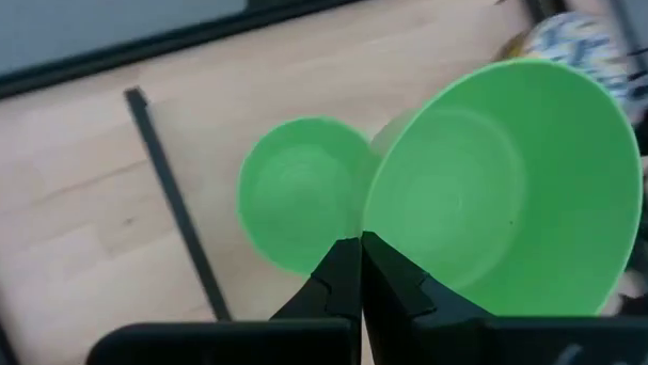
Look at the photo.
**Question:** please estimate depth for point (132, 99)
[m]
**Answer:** Somewhere near 0.353 meters.

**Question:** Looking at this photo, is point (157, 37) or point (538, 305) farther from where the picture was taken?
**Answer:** The more distant is point (157, 37).

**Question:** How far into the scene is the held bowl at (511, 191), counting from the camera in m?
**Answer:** Somewhere near 0.150 meters.

